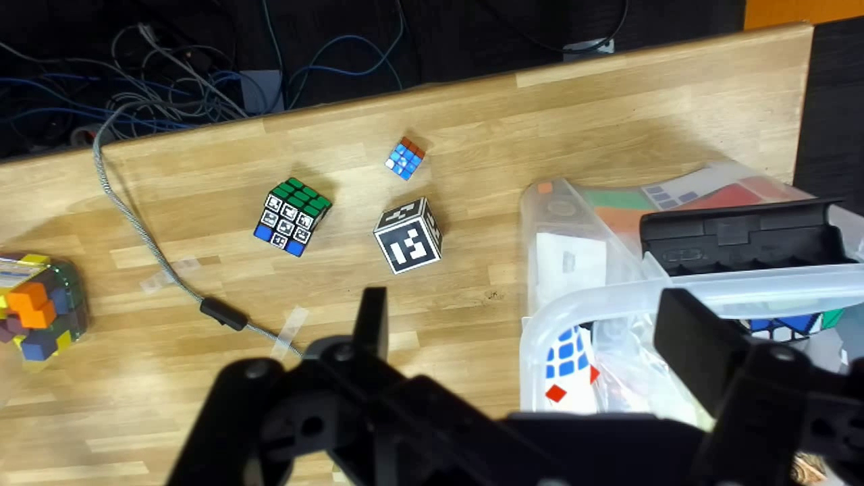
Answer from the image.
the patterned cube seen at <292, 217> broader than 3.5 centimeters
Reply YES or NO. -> YES
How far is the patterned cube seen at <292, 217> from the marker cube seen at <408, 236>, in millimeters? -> 122 millimeters
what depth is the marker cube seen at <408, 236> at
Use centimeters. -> 51.7 centimeters
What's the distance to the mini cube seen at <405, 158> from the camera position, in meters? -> 0.517 meters
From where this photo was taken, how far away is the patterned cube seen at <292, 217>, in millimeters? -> 514 millimeters
